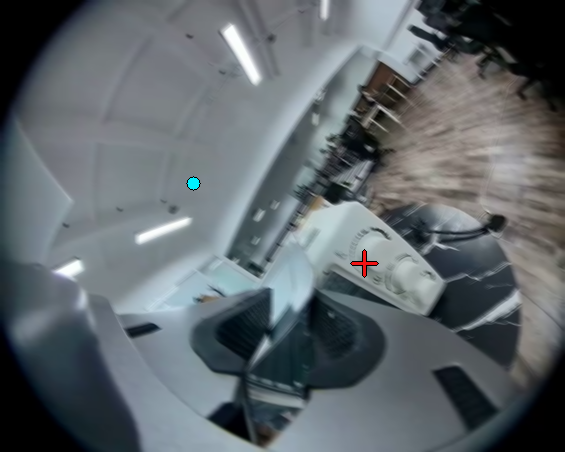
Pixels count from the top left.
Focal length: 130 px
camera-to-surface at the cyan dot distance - 2.78 metres.
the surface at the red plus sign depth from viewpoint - 0.13 metres.
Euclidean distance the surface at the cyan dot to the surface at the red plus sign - 3.72 metres.
